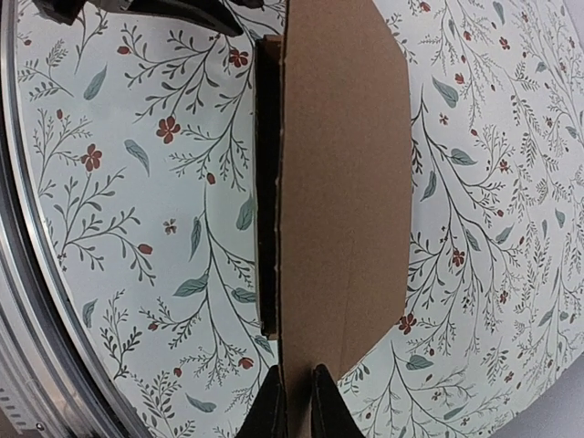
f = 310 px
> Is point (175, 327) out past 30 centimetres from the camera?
no
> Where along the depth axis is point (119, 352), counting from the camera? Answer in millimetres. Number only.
209
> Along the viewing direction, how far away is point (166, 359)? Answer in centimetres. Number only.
21.7
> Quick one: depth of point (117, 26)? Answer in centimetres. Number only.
18.7
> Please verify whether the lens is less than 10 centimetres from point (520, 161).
no
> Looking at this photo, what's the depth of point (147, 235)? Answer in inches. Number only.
8.2
